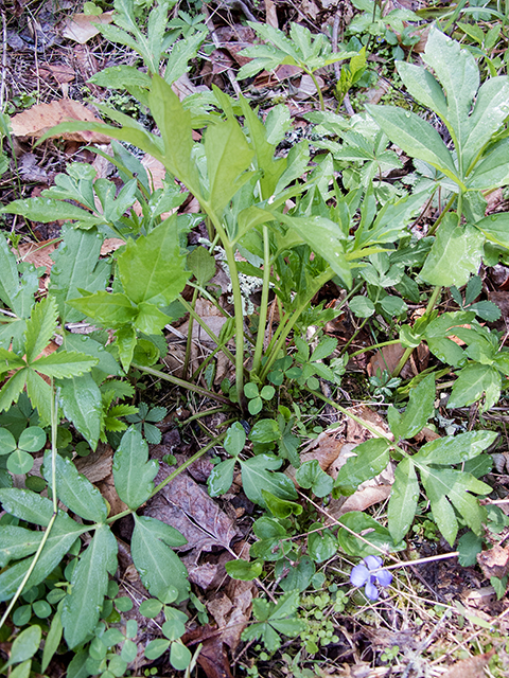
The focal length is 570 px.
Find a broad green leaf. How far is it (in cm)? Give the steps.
Pixel: (454, 81)
Edge pixels: (434, 27), (466, 146)
Span in the image = √((466 - 434)² + (146 - 27)²) = 123 px
Physical span ≈ 8.9 cm
Distance = focal length · physical span / span in the image = 570 · 8.9 / 123 = 41.2 cm
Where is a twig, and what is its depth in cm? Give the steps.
Pixel: (218, 47)
Edge pixels: (202, 5), (239, 95)
Span in the image = √((239 - 202)² + (95 - 5)²) = 97 px
Physical span ≈ 11.7 cm
Distance = focal length · physical span / span in the image = 570 · 11.7 / 97 = 68.8 cm
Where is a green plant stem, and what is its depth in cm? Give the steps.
Pixel: (237, 305)
Edge pixels: (207, 206), (245, 411)
Span in the image = √((245 - 207)² + (411 - 206)²) = 208 px
Physical span ≈ 14.3 cm
Distance = focal length · physical span / span in the image = 570 · 14.3 / 208 = 39.2 cm
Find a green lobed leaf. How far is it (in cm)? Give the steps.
Pixel: (89, 587)
Edge pixels: (70, 647), (107, 527)
Span in the image = √((107 - 70)² + (647 - 527)²) = 126 px
Physical span ≈ 8.5 cm
Distance = focal length · physical span / span in the image = 570 · 8.5 / 126 = 38.5 cm
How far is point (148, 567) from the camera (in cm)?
39.4
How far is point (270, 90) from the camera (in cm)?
69.1
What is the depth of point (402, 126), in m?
0.411
